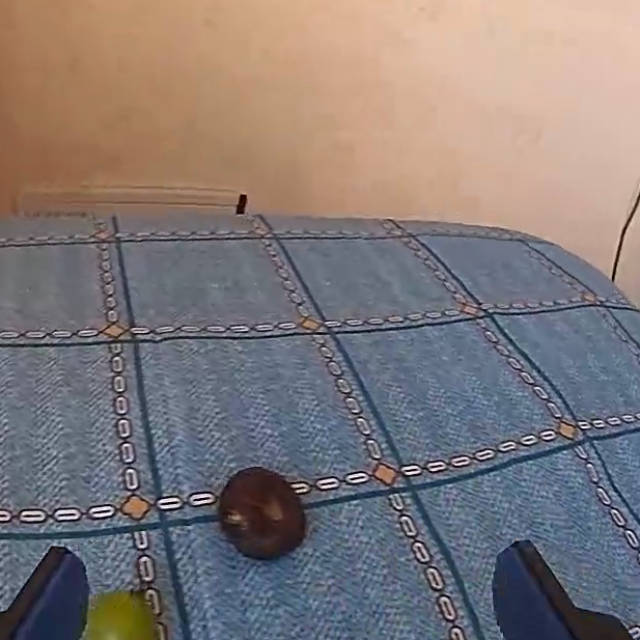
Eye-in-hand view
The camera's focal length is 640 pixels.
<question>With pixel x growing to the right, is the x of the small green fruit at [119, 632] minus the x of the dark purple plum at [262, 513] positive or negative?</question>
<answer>negative</answer>
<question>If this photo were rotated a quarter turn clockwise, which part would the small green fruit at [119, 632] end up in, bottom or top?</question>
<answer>top</answer>
